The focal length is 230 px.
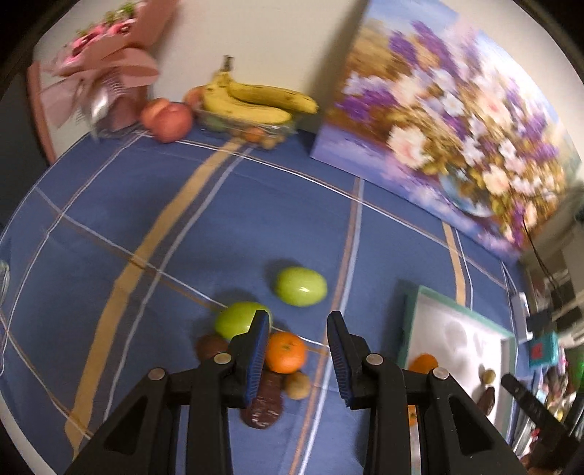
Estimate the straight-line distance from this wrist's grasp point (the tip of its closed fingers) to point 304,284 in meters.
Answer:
0.080

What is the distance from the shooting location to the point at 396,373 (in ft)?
0.208

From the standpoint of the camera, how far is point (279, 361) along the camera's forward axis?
6.85 inches

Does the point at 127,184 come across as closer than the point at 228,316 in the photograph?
No

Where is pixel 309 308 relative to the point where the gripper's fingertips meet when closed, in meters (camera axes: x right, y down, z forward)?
(0.016, 0.020, 0.100)

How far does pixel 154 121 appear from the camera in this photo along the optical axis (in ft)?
0.911

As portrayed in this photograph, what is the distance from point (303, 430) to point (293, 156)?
38.6cm

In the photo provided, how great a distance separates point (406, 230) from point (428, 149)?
0.490ft

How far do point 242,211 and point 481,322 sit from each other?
399 millimetres

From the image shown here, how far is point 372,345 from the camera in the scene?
0.738 ft

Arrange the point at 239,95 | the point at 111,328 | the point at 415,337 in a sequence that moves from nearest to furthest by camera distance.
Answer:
the point at 111,328 → the point at 415,337 → the point at 239,95

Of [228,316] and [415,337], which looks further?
[415,337]

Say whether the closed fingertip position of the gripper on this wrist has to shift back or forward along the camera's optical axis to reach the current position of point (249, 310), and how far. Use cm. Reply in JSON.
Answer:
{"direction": "forward", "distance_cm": 5.6}

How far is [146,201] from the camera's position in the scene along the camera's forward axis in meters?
0.246

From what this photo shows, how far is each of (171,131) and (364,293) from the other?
388 mm

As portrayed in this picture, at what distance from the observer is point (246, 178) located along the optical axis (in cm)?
30.2

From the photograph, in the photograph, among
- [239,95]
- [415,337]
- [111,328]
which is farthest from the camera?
[239,95]

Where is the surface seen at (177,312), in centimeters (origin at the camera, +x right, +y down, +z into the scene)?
(-11.6, 5.5, 19.4)

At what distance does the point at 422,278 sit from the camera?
0.932 feet

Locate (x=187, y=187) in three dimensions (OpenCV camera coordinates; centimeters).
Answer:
(-14.8, -9.6, 27.2)

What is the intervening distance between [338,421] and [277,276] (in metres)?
0.162

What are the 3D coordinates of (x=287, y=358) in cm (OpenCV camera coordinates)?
(-0.7, 8.6, 17.5)

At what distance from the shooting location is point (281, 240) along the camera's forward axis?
26.4 cm

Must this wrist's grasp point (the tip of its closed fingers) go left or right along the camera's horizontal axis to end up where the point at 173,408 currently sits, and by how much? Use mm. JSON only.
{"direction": "left", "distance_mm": 41}

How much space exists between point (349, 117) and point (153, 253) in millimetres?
342

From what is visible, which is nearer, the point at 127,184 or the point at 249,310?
the point at 249,310

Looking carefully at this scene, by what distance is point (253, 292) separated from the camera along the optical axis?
0.738ft
